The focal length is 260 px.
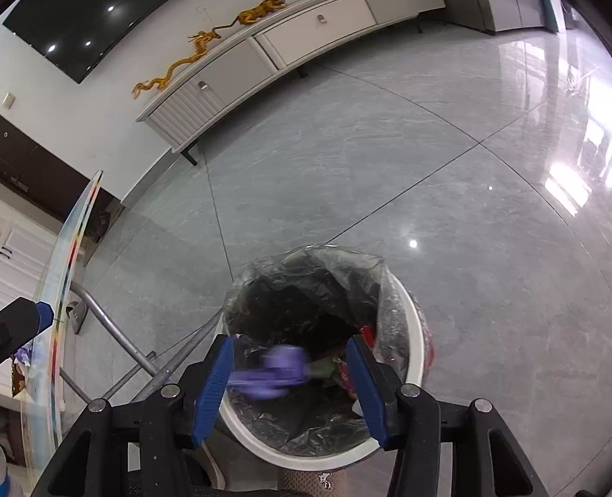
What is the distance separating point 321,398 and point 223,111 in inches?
47.60

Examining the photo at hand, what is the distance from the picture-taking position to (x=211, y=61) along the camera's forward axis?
0.863 meters

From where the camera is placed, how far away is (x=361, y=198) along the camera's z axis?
648 millimetres

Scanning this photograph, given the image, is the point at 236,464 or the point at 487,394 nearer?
the point at 487,394

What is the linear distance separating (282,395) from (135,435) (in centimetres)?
27.7

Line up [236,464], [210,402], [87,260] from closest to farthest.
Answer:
[210,402] → [236,464] → [87,260]

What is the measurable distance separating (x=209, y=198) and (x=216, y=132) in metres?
0.552

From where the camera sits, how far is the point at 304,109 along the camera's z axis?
98.6 cm

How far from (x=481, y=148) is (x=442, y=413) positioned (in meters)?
0.735

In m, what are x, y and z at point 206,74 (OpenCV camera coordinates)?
(-0.413, -0.782, 0.896)

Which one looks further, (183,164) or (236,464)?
(183,164)

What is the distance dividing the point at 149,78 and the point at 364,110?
1.106m

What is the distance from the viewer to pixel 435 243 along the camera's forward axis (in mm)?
507

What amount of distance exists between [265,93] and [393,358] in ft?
4.770

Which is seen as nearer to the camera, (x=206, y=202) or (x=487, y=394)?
(x=487, y=394)

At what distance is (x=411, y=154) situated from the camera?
0.644 m

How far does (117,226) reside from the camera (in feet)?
4.900

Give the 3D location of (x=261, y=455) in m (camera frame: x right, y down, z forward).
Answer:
(-0.043, 0.213, 0.203)

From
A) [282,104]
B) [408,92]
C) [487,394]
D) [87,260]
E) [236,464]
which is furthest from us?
[87,260]

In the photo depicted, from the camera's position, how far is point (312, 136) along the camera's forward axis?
2.828 ft

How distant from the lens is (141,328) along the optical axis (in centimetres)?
83.4

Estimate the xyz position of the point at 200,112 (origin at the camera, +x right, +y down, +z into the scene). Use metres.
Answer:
(-0.471, -0.643, 1.018)

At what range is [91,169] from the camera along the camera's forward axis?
3.795ft
